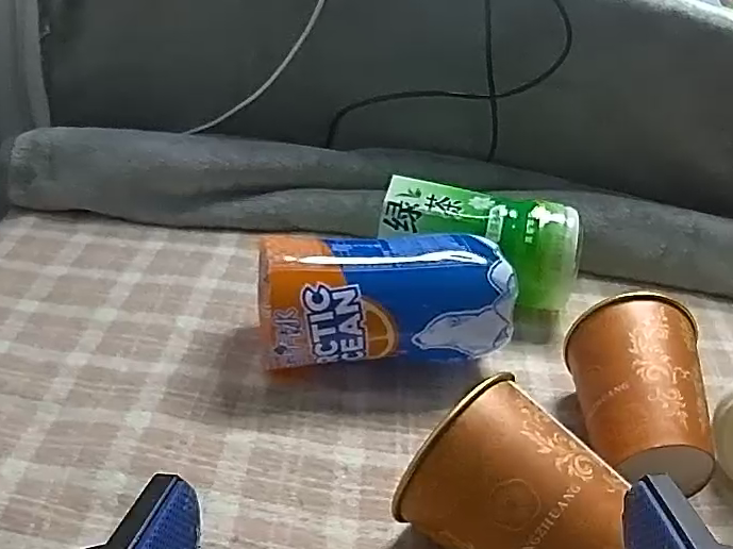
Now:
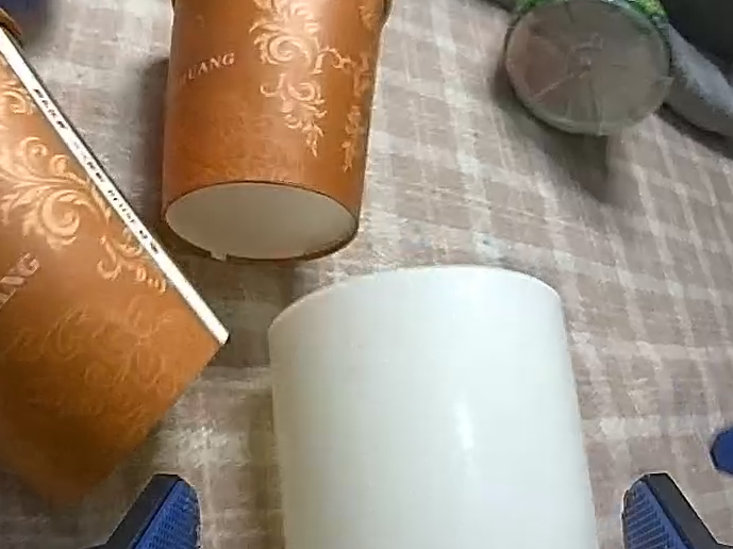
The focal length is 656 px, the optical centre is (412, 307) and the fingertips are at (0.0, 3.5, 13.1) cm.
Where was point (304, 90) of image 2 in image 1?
[671, 394]
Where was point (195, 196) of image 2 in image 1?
[627, 462]
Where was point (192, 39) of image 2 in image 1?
[595, 380]
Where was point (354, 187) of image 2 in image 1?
[710, 442]
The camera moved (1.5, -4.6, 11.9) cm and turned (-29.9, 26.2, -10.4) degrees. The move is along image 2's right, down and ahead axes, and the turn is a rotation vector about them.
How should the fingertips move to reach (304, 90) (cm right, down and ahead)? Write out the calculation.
In image 1: (671, 394)
Lens distortion: too large to triangulate
Depth ~ 15.1 cm
Right of the camera ~ -2.6 cm
Down from the camera ~ -5.2 cm
Offset = (right, down, depth) - fingertips = (-2.6, -5.2, 15.1) - (0.0, 3.5, 13.1) = (-2.6, -8.7, 2.0) cm
Would the fingertips close on that exact spot? no
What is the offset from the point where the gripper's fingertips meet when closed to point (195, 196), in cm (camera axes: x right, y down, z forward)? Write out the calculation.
In image 1: (627, 462)
Lens distortion: too large to triangulate
Depth ~ 14.8 cm
Right of the camera ~ -5.1 cm
Down from the camera ~ -2.6 cm
Offset = (right, down, depth) - fingertips = (-5.1, -2.6, 14.8) - (0.0, 3.5, 13.1) = (-5.1, -6.1, 1.7) cm
Would the fingertips close on that exact spot? no
